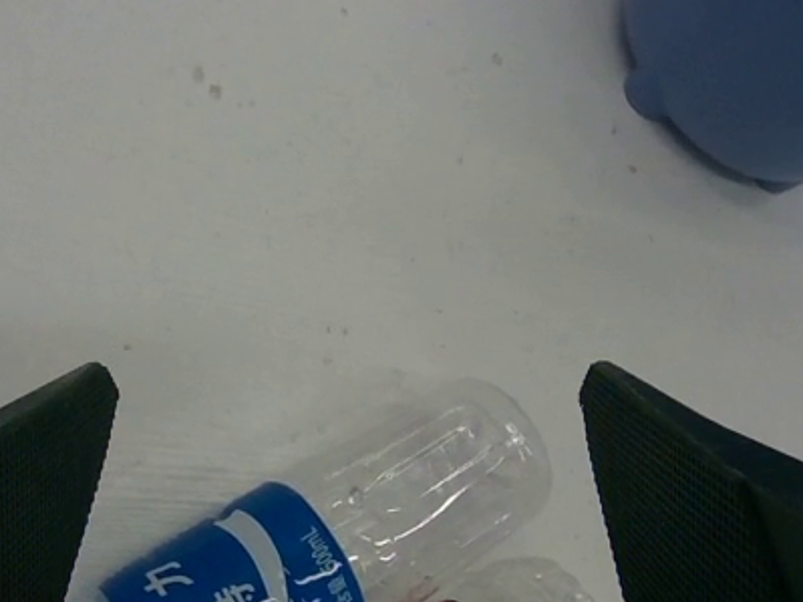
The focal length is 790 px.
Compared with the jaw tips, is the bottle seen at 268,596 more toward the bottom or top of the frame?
Bottom
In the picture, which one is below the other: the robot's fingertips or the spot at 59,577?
The spot at 59,577
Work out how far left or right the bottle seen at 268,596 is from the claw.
Left 2.6 cm
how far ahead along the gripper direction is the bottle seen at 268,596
Approximately 0.8 cm
